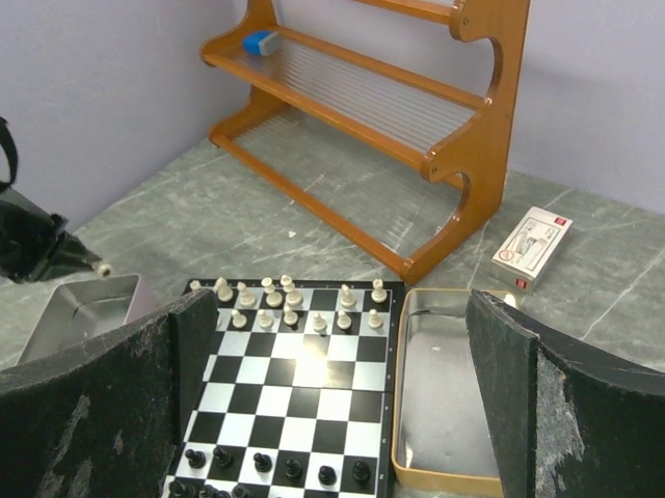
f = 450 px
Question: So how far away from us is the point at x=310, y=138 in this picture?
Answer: Looks like 80.8 centimeters.

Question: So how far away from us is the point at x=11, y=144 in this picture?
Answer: Looks like 41.2 centimeters.

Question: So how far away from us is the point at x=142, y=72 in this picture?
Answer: Looks like 75.5 centimeters.

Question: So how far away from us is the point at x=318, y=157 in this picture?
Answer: Looks like 76.8 centimeters.

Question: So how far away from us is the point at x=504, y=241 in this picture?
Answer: Looks like 53.3 centimeters.

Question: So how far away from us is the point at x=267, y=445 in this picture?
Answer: Looks like 43.5 centimeters.

